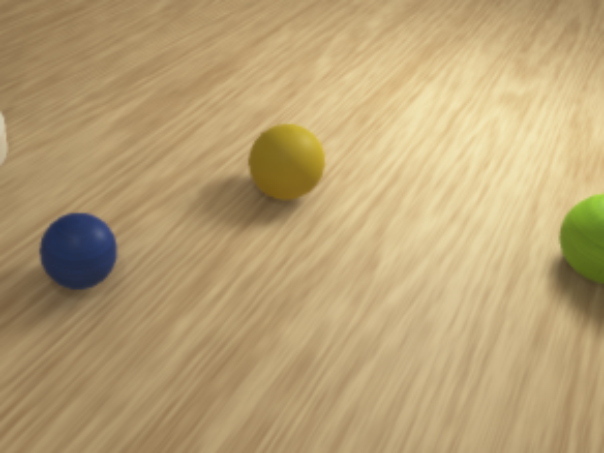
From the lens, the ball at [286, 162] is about 22.4 inches away.
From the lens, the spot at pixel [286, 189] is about 22.9 inches away.
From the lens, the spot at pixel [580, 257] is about 22.8 inches away.
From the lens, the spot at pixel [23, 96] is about 26.6 inches away.
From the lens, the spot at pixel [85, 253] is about 17.7 inches away.
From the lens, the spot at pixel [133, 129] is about 26.1 inches away.
